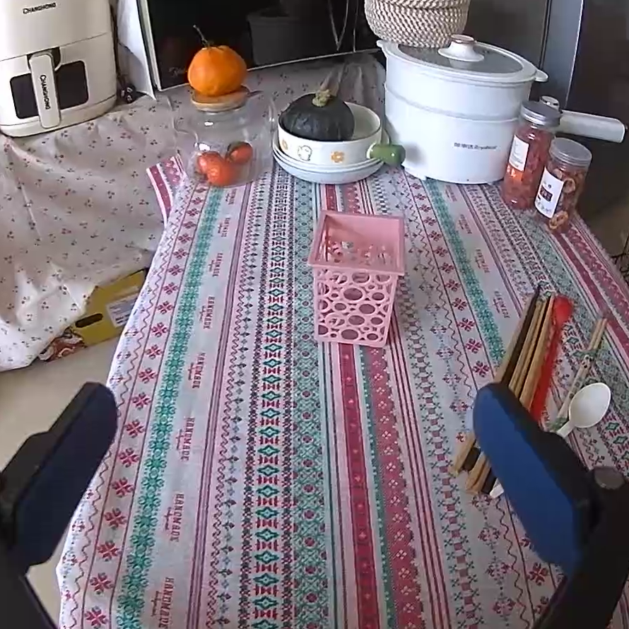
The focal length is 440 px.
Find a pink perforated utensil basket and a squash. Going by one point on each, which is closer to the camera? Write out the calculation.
Pink perforated utensil basket: pixel (361, 269), depth: about 33.7 cm
Squash: pixel (318, 116), depth: about 56.9 cm
Comparison: 33.7 < 56.9
Closer to the camera: pink perforated utensil basket
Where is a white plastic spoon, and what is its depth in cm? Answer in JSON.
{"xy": [589, 406], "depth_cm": 31.2}
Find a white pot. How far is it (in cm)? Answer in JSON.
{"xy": [455, 100], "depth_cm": 50.6}
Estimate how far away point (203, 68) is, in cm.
53.2
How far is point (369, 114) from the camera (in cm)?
62.5
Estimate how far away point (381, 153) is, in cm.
56.5
